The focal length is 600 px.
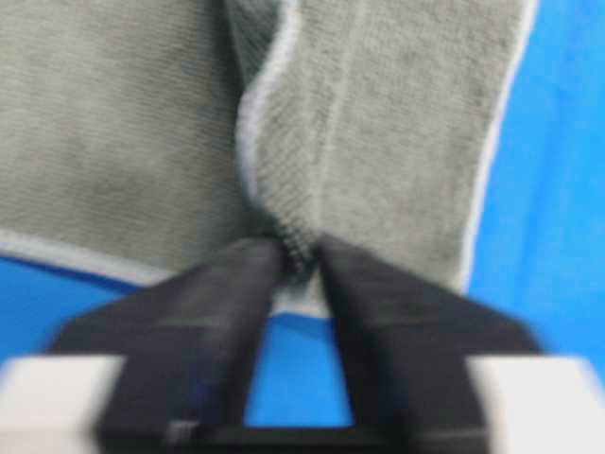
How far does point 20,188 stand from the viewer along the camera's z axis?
17.4cm

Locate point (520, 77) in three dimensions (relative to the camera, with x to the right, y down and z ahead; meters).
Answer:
(0.083, -0.053, 0.217)

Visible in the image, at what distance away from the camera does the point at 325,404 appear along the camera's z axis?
19.6 cm

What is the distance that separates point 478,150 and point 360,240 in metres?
0.052

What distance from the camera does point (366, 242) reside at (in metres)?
0.194

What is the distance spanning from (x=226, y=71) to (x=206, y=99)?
0.011 m

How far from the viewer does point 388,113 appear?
19.7cm

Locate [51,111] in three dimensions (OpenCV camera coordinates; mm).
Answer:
(-71, -33, 177)

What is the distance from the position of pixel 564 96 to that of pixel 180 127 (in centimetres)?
14.1

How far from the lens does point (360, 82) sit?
0.196 m

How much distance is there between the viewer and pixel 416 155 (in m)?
0.199

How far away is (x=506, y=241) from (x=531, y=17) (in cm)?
8.1

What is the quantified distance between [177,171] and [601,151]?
15.6 centimetres

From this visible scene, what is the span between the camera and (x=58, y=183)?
0.578 ft

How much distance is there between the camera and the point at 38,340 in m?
0.178

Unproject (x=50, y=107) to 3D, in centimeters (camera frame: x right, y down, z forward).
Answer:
(-7.1, -3.4, 17.7)

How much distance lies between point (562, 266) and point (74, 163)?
17.1 centimetres

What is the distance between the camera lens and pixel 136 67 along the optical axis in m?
0.182
